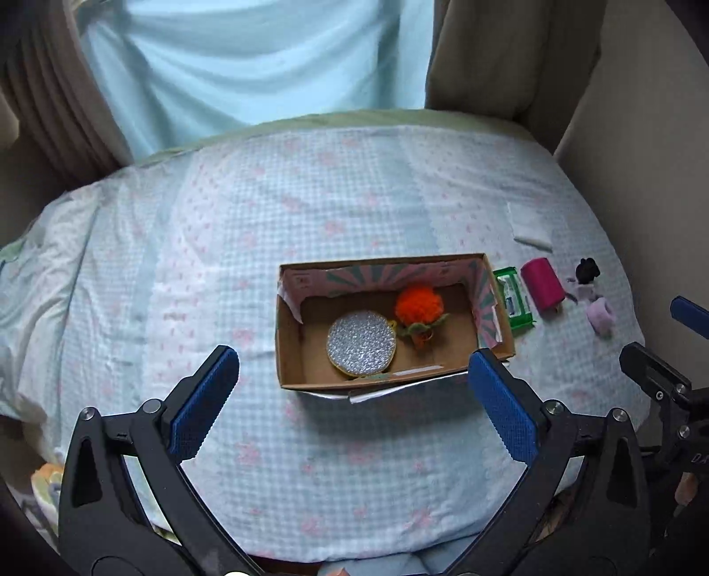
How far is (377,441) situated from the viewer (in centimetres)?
35.3

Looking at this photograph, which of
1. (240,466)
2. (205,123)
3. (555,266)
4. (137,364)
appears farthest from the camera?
(205,123)

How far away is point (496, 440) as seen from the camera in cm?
34.0

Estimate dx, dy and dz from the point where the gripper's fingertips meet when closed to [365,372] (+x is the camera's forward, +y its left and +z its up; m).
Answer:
(0.258, -0.016, -0.116)

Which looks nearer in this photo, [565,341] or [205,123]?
[565,341]

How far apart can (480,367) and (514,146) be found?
0.83 metres

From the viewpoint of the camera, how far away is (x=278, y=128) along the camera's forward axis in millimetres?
689

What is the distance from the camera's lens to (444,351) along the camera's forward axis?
16.46 inches

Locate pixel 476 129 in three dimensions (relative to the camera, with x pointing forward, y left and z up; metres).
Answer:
(0.701, -0.373, 0.439)

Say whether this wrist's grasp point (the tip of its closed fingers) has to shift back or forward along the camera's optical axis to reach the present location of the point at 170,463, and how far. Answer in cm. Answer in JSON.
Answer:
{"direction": "back", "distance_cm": 8.5}

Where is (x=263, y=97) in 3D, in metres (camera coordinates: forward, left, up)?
(0.823, 0.340, 0.647)

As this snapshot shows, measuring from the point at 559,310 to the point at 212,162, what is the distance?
36.17 inches

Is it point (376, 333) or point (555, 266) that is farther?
point (555, 266)

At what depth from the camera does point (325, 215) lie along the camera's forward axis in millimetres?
547

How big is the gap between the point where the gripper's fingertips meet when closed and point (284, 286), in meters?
0.27

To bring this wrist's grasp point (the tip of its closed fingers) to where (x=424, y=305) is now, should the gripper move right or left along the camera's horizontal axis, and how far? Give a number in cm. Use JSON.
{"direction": "right", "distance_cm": 10.4}

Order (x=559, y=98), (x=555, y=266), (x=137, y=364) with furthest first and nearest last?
(x=559, y=98) → (x=555, y=266) → (x=137, y=364)

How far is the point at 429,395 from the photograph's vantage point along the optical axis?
385mm

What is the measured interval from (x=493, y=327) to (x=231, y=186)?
2.053ft

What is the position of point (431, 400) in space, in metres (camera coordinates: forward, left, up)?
(0.381, -0.119, -0.201)

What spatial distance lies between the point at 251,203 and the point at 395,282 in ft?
1.20

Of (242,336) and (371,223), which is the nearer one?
(242,336)

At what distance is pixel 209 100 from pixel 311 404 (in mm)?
1058

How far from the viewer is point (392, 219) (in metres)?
0.54

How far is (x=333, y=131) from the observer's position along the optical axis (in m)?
0.67

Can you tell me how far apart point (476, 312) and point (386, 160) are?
1.351ft

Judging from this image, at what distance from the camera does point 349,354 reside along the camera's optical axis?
40.1cm
